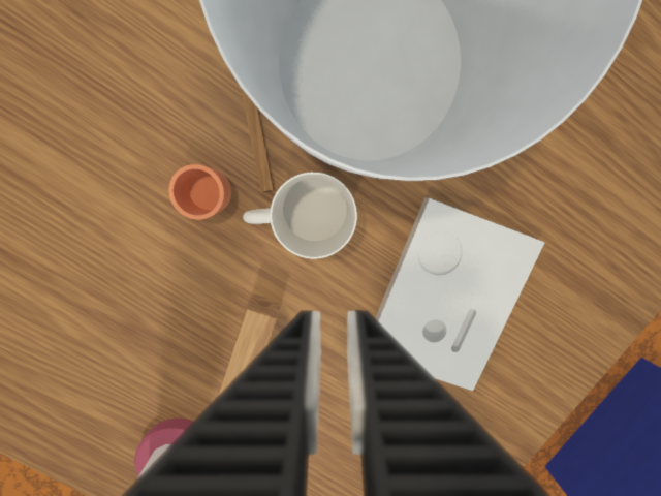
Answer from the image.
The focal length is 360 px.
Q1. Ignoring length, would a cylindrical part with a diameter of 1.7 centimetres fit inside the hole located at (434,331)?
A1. Yes

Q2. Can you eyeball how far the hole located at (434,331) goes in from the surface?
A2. Approx. 1.1 centimetres

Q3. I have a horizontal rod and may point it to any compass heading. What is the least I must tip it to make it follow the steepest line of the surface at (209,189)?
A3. Approx. 0°

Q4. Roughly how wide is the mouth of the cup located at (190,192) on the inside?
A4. Approx. 4.2 centimetres

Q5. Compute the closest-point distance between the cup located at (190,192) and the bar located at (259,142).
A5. Approx. 3.0 centimetres

